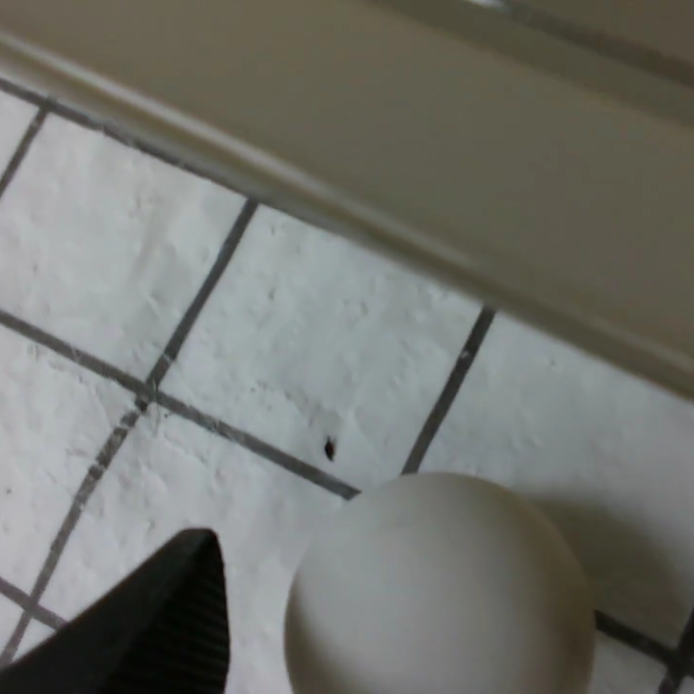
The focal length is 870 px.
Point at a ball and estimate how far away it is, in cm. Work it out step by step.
Location: (439, 600)
Edges: (293, 583), (587, 583)
Apparent size = 587 - 293 = 294 px
Real size ≈ 3.7 cm
Depth = focal length × real size / apparent size = 870 × 3.7 / 294 = 10.9 cm
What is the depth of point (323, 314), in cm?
14.8
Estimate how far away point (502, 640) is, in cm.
9.9
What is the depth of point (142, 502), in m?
0.14
